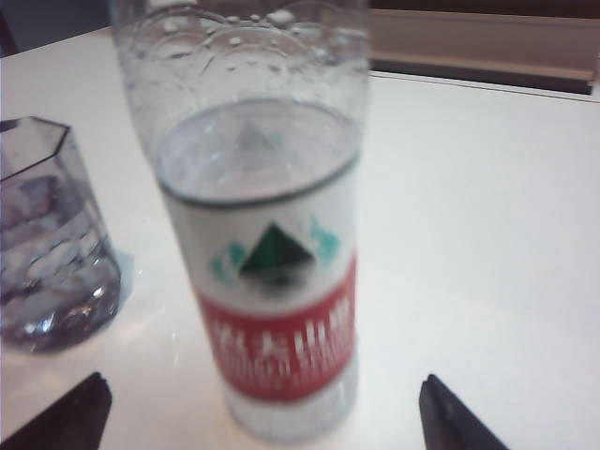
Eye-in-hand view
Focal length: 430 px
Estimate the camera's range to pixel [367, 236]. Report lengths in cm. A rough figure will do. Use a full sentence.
From where the picture was taken, pixel [367, 236] is about 29 centimeters away.

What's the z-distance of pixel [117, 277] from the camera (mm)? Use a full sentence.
Looking through the camera, pixel [117, 277] is about 243 millimeters away.

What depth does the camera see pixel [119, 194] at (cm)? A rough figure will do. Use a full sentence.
In camera coordinates, pixel [119, 194] has a depth of 36 centimeters.

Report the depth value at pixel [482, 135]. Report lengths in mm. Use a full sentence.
From the viewpoint of this photo, pixel [482, 135] is 392 millimeters away.

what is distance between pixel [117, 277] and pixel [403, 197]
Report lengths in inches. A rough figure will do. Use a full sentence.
The straight-line distance between pixel [117, 277] and pixel [403, 197] is 8 inches.

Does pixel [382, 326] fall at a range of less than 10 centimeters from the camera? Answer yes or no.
no

